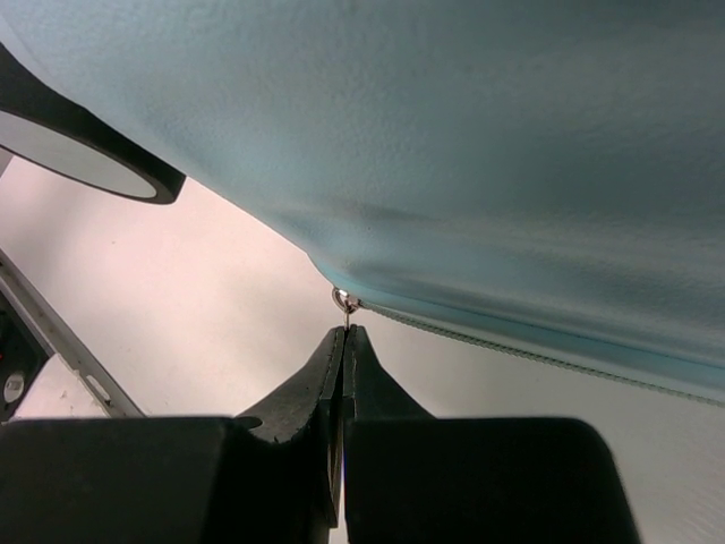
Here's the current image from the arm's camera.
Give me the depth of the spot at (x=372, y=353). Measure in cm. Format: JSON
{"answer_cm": 11.3}
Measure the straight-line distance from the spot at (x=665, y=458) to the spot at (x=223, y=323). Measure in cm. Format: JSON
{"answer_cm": 26.1}
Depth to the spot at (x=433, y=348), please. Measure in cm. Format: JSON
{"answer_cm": 23.8}
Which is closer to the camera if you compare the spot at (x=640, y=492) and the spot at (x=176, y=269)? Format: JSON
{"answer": "spot at (x=640, y=492)"}
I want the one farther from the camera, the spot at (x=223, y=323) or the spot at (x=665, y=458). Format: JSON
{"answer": "spot at (x=223, y=323)"}
